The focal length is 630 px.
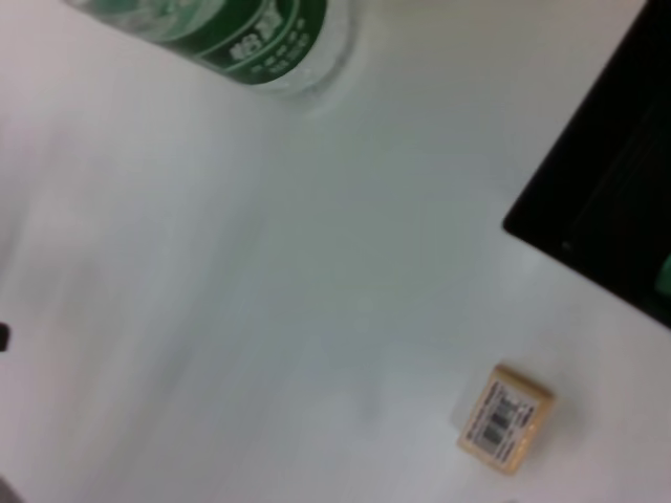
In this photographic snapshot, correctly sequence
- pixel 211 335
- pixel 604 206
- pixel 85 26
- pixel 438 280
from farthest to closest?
1. pixel 85 26
2. pixel 211 335
3. pixel 438 280
4. pixel 604 206

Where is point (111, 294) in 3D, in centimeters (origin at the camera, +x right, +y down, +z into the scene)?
(-11.4, 2.1, 31.5)

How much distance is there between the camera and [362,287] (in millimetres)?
259

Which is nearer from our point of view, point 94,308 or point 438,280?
point 438,280

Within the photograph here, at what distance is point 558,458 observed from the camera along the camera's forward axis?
225 millimetres

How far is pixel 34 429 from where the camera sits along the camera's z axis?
33.6cm

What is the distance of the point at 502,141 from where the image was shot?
0.775 feet

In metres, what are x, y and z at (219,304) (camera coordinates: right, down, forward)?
(-0.056, 0.023, 0.288)

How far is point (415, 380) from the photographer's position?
24.8cm

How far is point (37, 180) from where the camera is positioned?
339 millimetres

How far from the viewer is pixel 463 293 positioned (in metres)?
0.241

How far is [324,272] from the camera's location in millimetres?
266

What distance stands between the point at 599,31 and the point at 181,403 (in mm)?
232

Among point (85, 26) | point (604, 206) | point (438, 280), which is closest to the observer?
point (604, 206)

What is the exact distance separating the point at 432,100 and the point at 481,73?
21 millimetres

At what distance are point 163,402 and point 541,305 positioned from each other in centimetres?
17.9

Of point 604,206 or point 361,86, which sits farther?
point 361,86

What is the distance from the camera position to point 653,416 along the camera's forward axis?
0.213m

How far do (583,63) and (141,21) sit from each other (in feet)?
0.487

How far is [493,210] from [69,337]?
22.3 cm

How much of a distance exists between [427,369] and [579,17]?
13.9 cm

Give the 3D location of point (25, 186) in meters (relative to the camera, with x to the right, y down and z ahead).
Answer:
(-0.169, -0.036, 0.342)

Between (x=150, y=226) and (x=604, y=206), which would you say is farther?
(x=150, y=226)
